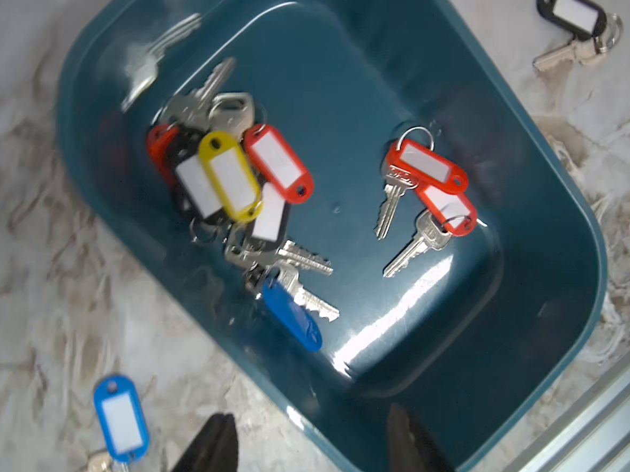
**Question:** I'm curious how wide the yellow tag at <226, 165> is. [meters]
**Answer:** 0.021m

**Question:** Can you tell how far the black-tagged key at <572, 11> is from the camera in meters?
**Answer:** 0.232m

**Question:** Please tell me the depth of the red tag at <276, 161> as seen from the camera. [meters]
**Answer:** 0.202m

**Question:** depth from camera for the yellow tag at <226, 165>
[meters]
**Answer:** 0.194m

